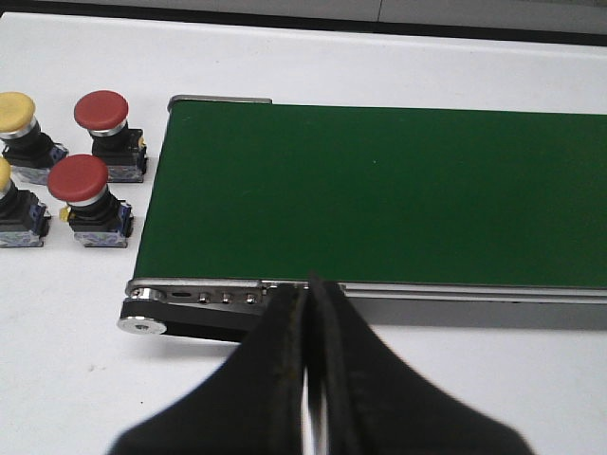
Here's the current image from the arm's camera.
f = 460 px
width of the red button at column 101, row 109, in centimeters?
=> 3.7 cm
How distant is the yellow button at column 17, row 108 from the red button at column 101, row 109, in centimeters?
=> 5.9 cm
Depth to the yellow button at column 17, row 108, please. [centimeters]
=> 33.8 cm
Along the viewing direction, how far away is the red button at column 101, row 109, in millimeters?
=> 343 mm
